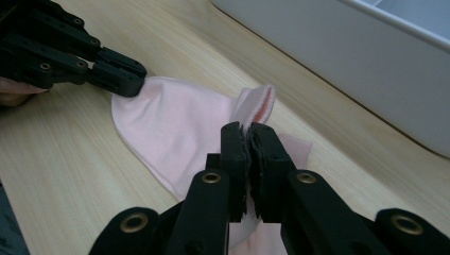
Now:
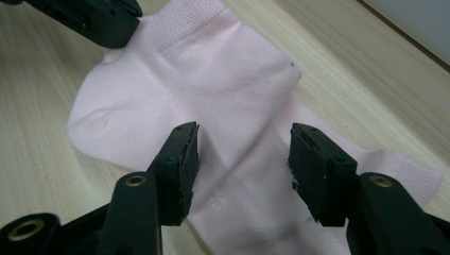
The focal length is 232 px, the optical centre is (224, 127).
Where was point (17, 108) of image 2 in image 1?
[58, 143]
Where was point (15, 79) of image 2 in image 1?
[54, 125]
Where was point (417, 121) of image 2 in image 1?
[308, 115]
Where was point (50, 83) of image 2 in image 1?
[77, 124]
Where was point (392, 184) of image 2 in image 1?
on the gripper
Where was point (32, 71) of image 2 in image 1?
[64, 119]
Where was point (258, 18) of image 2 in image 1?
[207, 64]
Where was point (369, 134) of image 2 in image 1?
[279, 127]
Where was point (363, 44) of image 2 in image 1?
[274, 71]
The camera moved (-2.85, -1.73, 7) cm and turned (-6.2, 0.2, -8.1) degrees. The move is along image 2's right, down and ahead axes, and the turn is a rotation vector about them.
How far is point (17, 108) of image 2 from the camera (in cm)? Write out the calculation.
In image 1: (58, 143)
Lens distortion: small
Corrected for the turn = (58, 143) rotated by (6.2, -0.2, 8.1) degrees = (57, 94)
Shift in x = 57 - 17 = 40 px
Pixels from centre = 57 - 224 = -167 px
Depth = (focal length * move right - pixels from centre * move ahead) / shift = (232 * (-2.85) - (-167) * 7) / 40 = (-661.2 - (-1169)) / 40 = 507.8 / 40 = 12.7 cm
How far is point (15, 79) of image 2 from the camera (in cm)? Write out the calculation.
In image 1: (54, 125)
Lens distortion: small
Corrected for the turn = (54, 125) rotated by (6.2, -0.2, 8.1) degrees = (54, 75)
Shift in x = 54 - 15 = 39 px
Pixels from centre = 54 - 224 = -170 px
Depth = (focal length * move right - pixels from centre * move ahead) / shift = (232 * (-2.85) - (-170) * 7) / 39 = (-661.2 - (-1190)) / 39 = 528.8 / 39 = 13.6 cm
